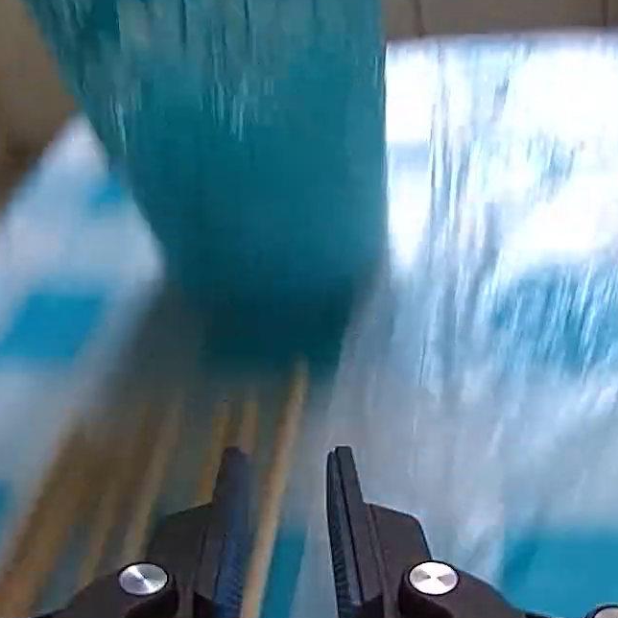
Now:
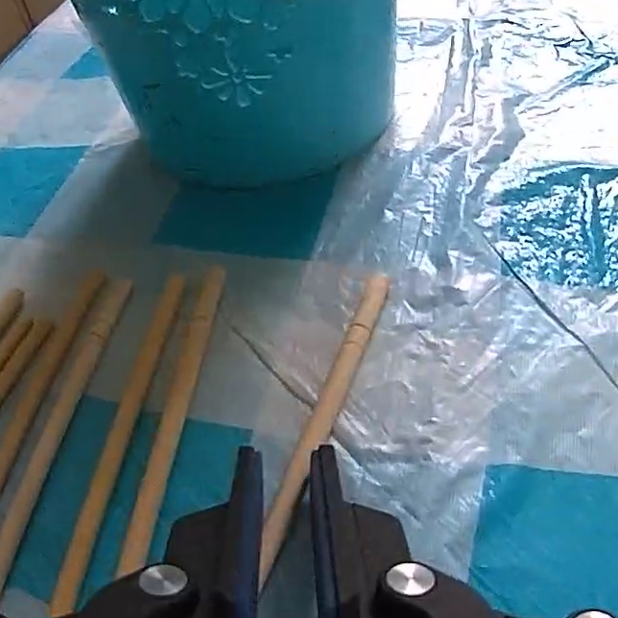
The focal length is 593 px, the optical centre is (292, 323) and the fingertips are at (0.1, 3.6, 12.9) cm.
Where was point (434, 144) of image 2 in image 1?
[429, 255]
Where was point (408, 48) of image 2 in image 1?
[396, 167]
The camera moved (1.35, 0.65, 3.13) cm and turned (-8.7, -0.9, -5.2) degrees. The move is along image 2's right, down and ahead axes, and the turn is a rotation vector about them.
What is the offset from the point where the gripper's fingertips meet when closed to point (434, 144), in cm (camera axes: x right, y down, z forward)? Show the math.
Same point in image 1: (429, 255)
Lens distortion: too large to triangulate
Estimated depth ≈ 20.3 cm
Right of the camera ≈ 5.1 cm
Down from the camera ≈ -6.5 cm
From the fingertips = (right, down, depth) − fingertips = (5.1, -6.5, 20.3) − (0.1, 3.6, 12.9) = (5.0, -10.1, 7.4) cm
Between the fingers? no
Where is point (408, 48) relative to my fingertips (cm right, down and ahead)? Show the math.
Same point in image 1: (396, 167)
Lens distortion: too large to triangulate
Estimated depth ≈ 24.8 cm
Right of the camera ≈ 5.4 cm
Down from the camera ≈ -12.7 cm
From the fingertips = (right, down, depth) − fingertips = (5.4, -12.7, 24.8) − (0.1, 3.6, 12.9) = (5.3, -16.3, 11.9) cm
Between the fingers? no
